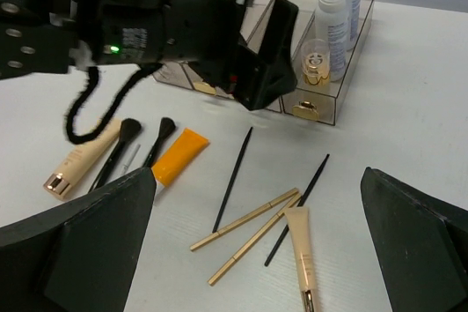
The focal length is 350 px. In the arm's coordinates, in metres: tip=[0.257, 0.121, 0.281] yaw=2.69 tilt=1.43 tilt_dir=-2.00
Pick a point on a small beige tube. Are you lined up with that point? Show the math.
Small beige tube: pixel (296, 215)
Spot straight below the gripper: (300, 280)
Error right in the picture: about 0.000 m
Error up in the picture: about 0.074 m
Picture right, in the arm's axes = (cos(yaw), sin(yaw)) = (cos(2.69), sin(2.69)) = (-0.900, 0.436)
Picture up, in the arm's axes = (-sin(yaw), cos(yaw)) = (-0.436, -0.900)
Move = error right * picture right + error up * picture up = 0.000 * (-0.900, 0.436) + 0.074 * (-0.436, -0.900) = (-0.032, -0.067) m
New position = tip + move = (0.257, 0.121) + (-0.032, -0.067) = (0.225, 0.054) m
Distance to move = sqrt((-0.032)^2 + (-0.067)^2) = 0.074 m
Lined up (within 0.02 m)? 0.074 >= 0.02, so no
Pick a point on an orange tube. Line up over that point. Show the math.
Orange tube: pixel (191, 144)
Spot straight below the gripper: (300, 280)
Error right in the picture: about -0.145 m
Error up in the picture: about 0.187 m
Picture right, in the arm's axes = (cos(yaw), sin(yaw)) = (cos(2.69), sin(2.69)) = (-0.900, 0.436)
Picture up, in the arm's axes = (-sin(yaw), cos(yaw)) = (-0.436, -0.900)
Move = error right * picture right + error up * picture up = -0.145 * (-0.900, 0.436) + 0.187 * (-0.436, -0.900) = (0.049, -0.232) m
New position = tip + move = (0.257, 0.121) + (0.049, -0.232) = (0.306, -0.111) m
Distance to move = sqrt(0.049^2 + (-0.232)^2) = 0.237 m
Lined up to begin with (within 0.02 m)? 0.237 >= 0.02, so no
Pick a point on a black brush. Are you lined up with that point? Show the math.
Black brush: pixel (130, 127)
Spot straight below the gripper: (300, 280)
Error right in the picture: about -0.247 m
Error up in the picture: about 0.225 m
Picture right, in the arm's axes = (cos(yaw), sin(yaw)) = (cos(2.69), sin(2.69)) = (-0.900, 0.436)
Picture up, in the arm's axes = (-sin(yaw), cos(yaw)) = (-0.436, -0.900)
Move = error right * picture right + error up * picture up = -0.247 * (-0.900, 0.436) + 0.225 * (-0.436, -0.900) = (0.124, -0.310) m
New position = tip + move = (0.257, 0.121) + (0.124, -0.310) = (0.381, -0.189) m
Distance to move = sqrt(0.124^2 + (-0.310)^2) = 0.334 m
Lined up (within 0.02 m)? 0.334 >= 0.02, so no
